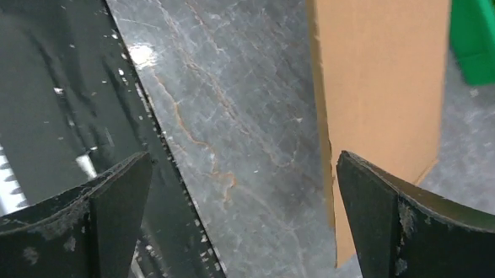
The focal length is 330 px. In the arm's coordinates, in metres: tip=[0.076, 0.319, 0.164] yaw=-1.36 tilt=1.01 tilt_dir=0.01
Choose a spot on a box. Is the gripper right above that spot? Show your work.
Box: pixel (376, 61)
Going straight down, the gripper lands at: (194, 156)
Gap right in the picture ≈ 0.084 m
Gap up in the picture ≈ 0.056 m
Picture right, in the arm's axes = (cos(yaw), sin(yaw)) = (cos(-1.36), sin(-1.36)) = (0.209, -0.978)
Picture up, in the arm's axes = (-sin(yaw), cos(yaw)) = (0.978, 0.209)
Move = gap right · picture right + gap up · picture up = 0.084 · (0.209, -0.978) + 0.056 · (0.978, 0.209) = (0.072, -0.070) m
New position = tip + move = (0.076, 0.319) + (0.072, -0.070) = (0.148, 0.249) m
Length of the move = √(0.072² + (-0.070)²) = 0.100 m
Lined up (within 0.02 m)? 0.100 ≥ 0.02, so no
